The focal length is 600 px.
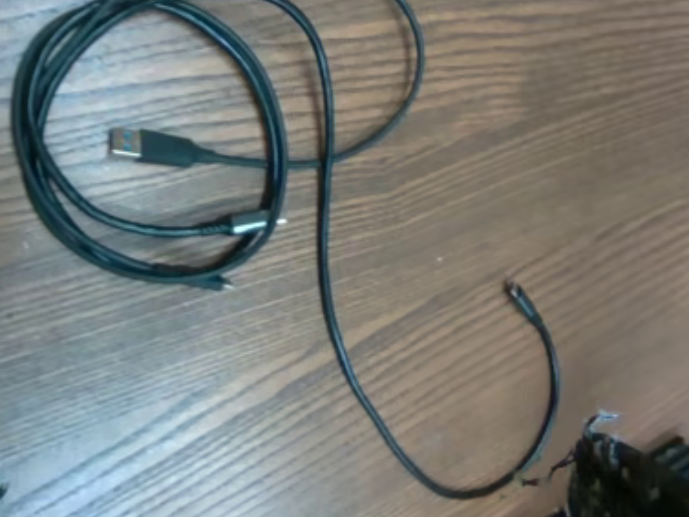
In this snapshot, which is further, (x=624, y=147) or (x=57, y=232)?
(x=624, y=147)

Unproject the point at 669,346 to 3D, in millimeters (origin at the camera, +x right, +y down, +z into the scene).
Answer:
(260, 70, 502)

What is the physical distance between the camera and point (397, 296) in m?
0.357

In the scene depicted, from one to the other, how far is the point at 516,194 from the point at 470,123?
59 millimetres

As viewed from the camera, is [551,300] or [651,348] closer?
[551,300]

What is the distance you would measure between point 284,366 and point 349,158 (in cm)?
11.9

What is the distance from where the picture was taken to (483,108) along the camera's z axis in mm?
365

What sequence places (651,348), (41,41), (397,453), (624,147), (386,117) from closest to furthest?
(41,41) → (386,117) → (397,453) → (624,147) → (651,348)

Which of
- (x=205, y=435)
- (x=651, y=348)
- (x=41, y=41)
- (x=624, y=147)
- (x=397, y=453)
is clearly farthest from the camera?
(x=651, y=348)

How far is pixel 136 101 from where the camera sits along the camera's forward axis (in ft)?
0.864

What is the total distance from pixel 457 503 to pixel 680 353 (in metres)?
0.238

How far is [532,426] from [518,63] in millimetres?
249

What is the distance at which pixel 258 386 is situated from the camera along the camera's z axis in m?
0.320

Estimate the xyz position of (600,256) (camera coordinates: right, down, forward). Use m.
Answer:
(0.181, -0.002, 0.441)

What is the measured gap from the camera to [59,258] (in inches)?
10.13

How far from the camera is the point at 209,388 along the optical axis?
0.305 meters

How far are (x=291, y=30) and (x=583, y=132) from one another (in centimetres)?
22.2

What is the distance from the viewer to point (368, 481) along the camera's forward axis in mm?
369

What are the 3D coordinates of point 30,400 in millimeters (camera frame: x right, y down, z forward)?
(-145, 66, 261)

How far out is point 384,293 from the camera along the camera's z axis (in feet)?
1.153

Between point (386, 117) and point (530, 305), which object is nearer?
point (386, 117)

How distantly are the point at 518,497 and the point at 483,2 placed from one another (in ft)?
1.106

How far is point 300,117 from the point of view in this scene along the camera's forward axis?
30.6 cm
